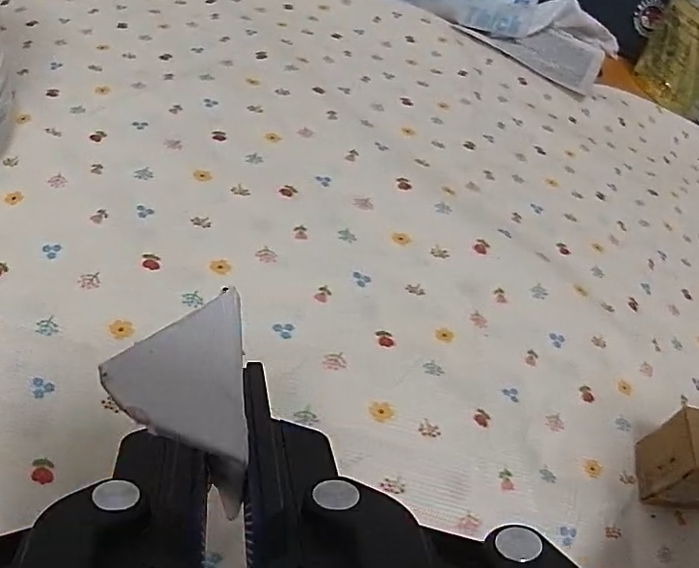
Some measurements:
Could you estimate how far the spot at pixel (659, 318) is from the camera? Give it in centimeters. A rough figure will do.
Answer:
Roughly 27 cm.
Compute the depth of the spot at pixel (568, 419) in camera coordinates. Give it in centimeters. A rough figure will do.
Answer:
Estimated at 21 cm.
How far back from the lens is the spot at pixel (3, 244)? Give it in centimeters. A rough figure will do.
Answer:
Approximately 19 cm.
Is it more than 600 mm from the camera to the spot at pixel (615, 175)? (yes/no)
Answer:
no
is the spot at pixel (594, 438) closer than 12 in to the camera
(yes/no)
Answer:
yes
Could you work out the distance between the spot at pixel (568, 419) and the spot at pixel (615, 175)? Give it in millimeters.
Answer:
Estimated: 204 mm.
